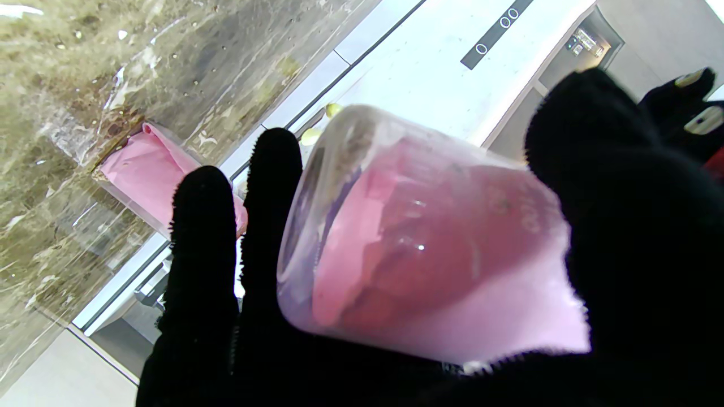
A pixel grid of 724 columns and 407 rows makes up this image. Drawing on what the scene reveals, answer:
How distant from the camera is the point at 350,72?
0.680 m

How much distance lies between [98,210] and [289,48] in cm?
25.3

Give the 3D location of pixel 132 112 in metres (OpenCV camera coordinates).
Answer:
(-0.145, -0.060, 0.203)

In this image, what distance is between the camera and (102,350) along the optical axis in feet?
1.774

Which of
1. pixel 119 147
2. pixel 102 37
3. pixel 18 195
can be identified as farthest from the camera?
pixel 119 147

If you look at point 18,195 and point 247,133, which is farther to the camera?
point 247,133

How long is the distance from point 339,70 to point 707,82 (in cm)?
58.9

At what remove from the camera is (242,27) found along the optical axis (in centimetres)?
23.9

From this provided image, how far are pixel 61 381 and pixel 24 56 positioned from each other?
652mm

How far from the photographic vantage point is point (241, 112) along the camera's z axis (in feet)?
1.256

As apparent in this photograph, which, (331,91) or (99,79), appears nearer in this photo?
(99,79)

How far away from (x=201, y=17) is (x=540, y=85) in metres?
0.819

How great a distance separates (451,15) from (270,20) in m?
0.643

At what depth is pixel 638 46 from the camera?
2.694 feet

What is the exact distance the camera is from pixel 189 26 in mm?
187

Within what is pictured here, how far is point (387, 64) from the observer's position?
27.49 inches

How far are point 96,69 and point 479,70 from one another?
769 millimetres

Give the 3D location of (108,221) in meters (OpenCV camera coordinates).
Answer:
(-0.237, 0.019, 0.299)

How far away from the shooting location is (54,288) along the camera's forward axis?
309 mm

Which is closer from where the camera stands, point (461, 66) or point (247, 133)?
point (247, 133)

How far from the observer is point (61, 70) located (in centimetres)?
13.8

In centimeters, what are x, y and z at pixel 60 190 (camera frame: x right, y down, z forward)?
(-19.1, -0.8, 19.9)

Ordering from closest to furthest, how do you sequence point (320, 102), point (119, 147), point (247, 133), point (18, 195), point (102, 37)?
point (102, 37) < point (18, 195) < point (119, 147) < point (247, 133) < point (320, 102)
